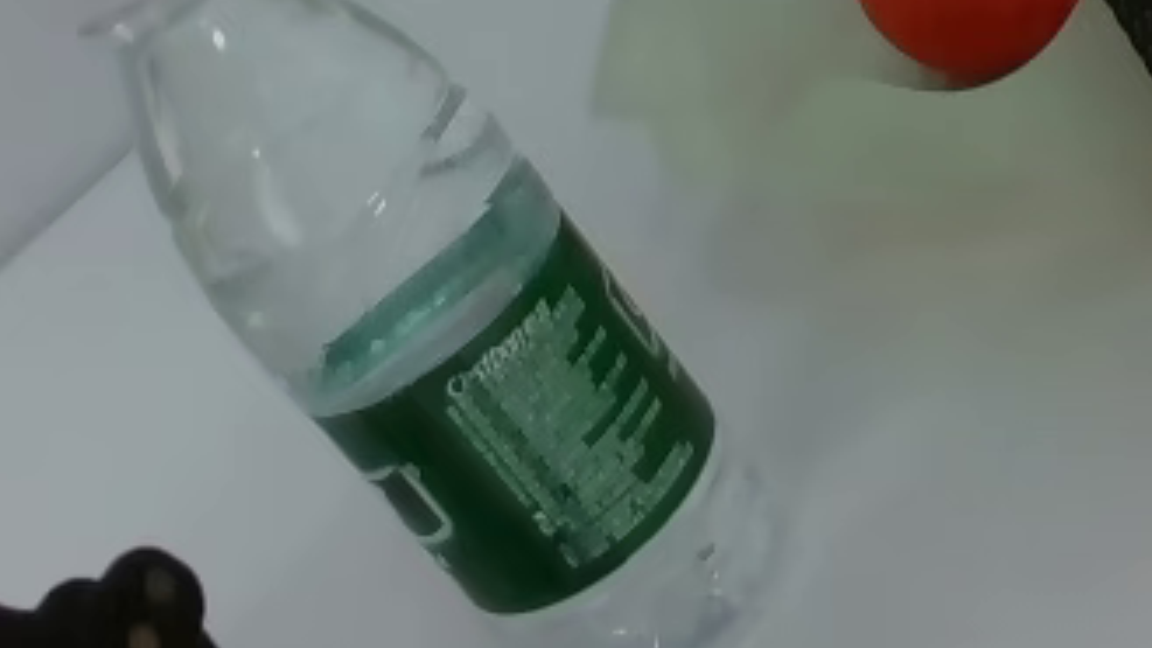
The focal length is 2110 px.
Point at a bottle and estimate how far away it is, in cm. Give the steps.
Position in the image: (460, 338)
Edges: (267, 369), (522, 156)
Size in pixels = √((522 - 267)² + (369 - 156)²) = 332 px
Real size ≈ 5.8 cm
Depth = focal length × real size / size in pixels = 2110 × 5.8 / 332 = 36.9 cm
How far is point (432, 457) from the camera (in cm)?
37.5
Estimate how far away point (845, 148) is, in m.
0.438
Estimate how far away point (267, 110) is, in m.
0.359
